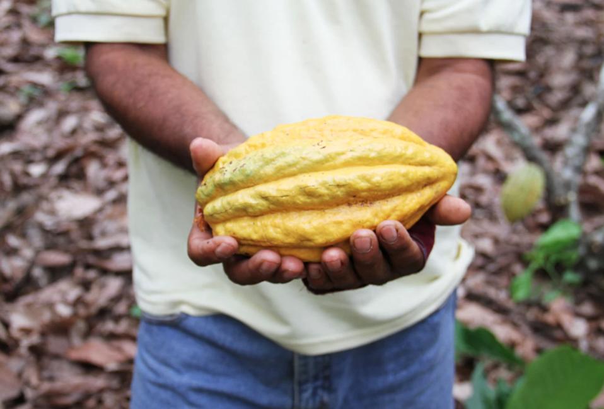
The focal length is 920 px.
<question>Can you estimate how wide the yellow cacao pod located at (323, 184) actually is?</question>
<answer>10.2 centimeters wide.</answer>
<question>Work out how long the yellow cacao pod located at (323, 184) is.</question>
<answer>20.5 centimeters.</answer>
